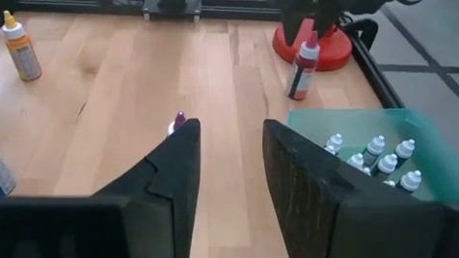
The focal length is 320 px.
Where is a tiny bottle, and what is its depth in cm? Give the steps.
Pixel: (19, 40)
Opposite edges: (5, 11), (34, 79)
Apparent span = sqrt((34 - 5)^2 + (79 - 11)^2) = 74 px
Real span: about 11.6 cm
Depth = focal length * real span / apparent span = 320 * 11.6 / 74 = 50.2 cm
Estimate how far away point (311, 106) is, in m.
0.509
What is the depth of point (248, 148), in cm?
44.3
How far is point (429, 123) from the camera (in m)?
0.405
